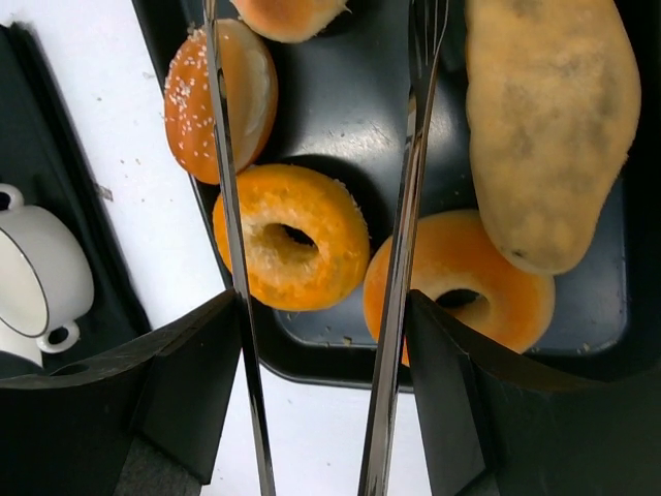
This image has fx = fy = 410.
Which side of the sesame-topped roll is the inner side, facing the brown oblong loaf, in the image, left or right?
right
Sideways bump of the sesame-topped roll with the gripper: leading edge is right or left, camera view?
left
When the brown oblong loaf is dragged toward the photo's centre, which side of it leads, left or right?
left
